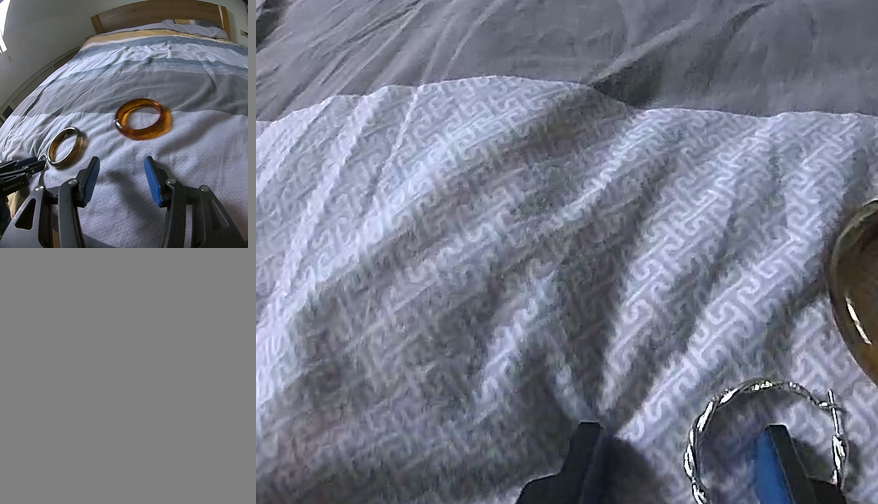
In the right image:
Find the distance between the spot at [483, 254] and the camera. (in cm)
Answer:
13.2cm
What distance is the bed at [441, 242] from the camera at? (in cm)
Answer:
13.5cm
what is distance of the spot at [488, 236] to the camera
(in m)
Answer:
0.135m
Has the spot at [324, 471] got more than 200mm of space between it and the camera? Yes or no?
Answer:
no
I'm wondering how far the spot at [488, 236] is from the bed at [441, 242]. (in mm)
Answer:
13mm
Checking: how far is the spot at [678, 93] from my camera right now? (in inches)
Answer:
6.9in
